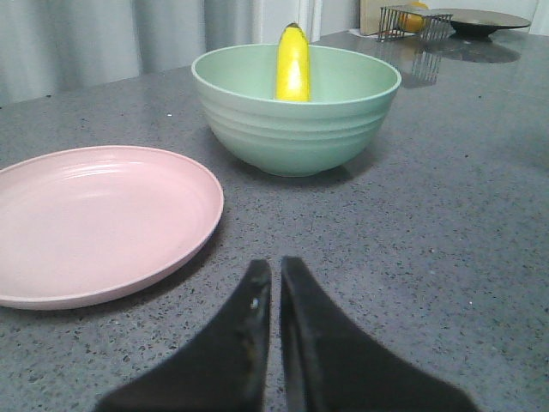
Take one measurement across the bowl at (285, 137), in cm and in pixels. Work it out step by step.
Physical span ≈ 15.9 cm
Opposite edges: (204, 107), (386, 113)
Span in the image = sqrt((386 - 204)^2 + (113 - 107)^2) = 182 px
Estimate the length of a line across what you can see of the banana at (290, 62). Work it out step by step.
Physical span ≈ 3.4 cm
Opposite edges: (277, 62), (309, 62)
Span in the image = 309 - 277 = 32 px
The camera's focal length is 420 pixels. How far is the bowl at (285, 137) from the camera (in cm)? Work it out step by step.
Depth = focal length * physical span / span in the image = 420 * 15.9 / 182 = 36.7 cm
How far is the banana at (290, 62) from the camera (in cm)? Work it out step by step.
Depth = focal length * physical span / span in the image = 420 * 3.4 / 32 = 44.6 cm
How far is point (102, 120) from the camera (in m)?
0.521
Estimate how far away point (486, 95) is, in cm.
66.3
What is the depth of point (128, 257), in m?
0.305
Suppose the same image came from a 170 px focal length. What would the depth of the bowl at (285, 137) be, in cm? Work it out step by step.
Depth = focal length * physical span / span in the image = 170 * 15.9 / 182 = 14.9 cm
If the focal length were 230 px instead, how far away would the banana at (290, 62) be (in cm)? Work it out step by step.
Depth = focal length * physical span / span in the image = 230 * 3.4 / 32 = 24.4 cm
